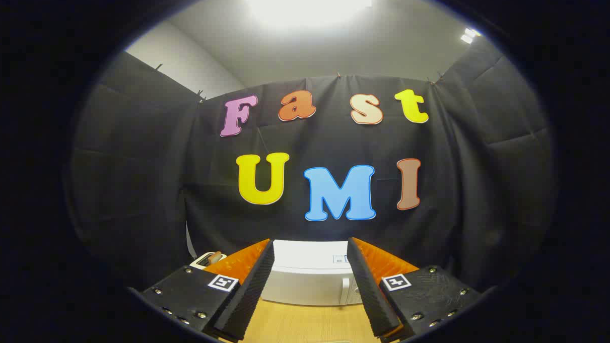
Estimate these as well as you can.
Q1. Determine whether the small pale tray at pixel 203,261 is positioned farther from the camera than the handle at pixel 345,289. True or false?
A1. true

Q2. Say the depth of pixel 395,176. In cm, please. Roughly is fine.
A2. 74 cm

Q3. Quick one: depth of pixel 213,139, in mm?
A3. 945 mm

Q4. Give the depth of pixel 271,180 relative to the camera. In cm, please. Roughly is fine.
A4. 84 cm

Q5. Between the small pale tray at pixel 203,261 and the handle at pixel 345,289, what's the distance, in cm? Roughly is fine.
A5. 62 cm

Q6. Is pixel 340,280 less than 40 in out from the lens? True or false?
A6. true

